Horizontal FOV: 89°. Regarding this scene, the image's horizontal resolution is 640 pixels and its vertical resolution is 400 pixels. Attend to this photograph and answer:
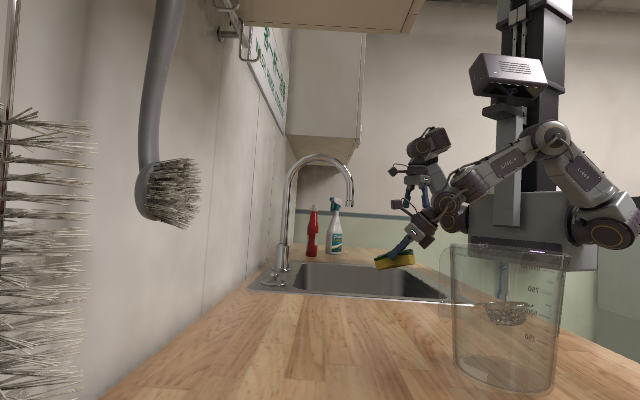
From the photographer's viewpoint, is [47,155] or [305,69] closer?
[47,155]

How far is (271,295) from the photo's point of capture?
68.1 centimetres

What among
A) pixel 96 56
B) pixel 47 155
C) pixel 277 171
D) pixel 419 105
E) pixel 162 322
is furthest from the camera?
pixel 419 105

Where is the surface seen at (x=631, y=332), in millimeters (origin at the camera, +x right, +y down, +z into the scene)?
(1768, 752, 1861)

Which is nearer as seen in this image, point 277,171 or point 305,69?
point 277,171

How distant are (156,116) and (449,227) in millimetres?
1080

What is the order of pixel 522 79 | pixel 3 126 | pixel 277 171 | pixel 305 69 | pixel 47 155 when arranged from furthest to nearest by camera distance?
pixel 305 69 → pixel 277 171 → pixel 522 79 → pixel 47 155 → pixel 3 126

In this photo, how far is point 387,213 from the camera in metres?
2.15

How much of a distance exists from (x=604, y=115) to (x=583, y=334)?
143.9 centimetres

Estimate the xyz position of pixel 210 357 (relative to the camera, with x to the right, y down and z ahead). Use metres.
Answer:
(-0.125, 0.180, 0.374)

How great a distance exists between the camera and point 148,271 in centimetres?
35.2

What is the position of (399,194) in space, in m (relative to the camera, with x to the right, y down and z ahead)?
(0.524, -0.036, 2.159)

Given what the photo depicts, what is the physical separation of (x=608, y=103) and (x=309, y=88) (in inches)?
83.61

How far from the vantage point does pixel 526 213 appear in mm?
926

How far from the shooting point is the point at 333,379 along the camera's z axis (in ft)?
1.12

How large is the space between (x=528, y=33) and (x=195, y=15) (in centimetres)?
99.2

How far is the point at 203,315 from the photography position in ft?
1.71

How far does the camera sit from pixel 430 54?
2211mm

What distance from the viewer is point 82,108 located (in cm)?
24.3

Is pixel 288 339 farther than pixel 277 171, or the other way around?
pixel 277 171

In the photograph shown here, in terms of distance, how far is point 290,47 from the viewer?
143.9 centimetres

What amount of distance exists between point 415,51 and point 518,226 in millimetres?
1681

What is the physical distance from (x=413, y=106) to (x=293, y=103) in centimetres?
110.9
